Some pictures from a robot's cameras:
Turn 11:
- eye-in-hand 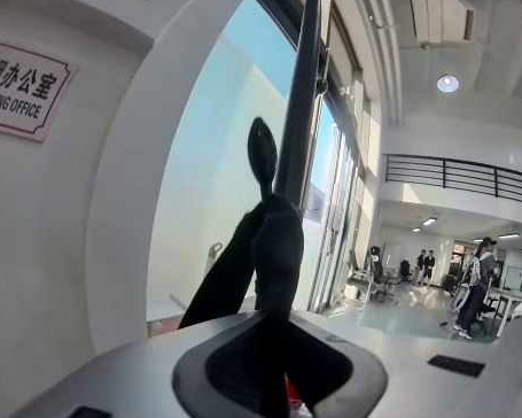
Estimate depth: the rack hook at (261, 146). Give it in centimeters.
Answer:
11.4 centimetres
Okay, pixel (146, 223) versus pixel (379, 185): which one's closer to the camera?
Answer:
Pixel (146, 223)
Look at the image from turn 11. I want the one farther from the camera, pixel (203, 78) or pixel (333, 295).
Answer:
Pixel (333, 295)
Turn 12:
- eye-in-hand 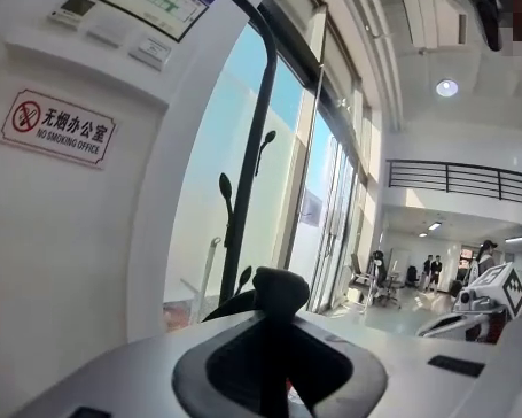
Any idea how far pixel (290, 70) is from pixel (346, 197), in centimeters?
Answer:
178.3 centimetres
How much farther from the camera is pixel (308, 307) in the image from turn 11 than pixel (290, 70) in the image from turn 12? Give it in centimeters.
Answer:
37.1 centimetres
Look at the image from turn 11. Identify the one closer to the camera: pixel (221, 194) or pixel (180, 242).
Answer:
Pixel (180, 242)
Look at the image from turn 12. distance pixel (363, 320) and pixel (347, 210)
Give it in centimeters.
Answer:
179.0 centimetres
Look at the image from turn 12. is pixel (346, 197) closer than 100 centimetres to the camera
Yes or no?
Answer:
No
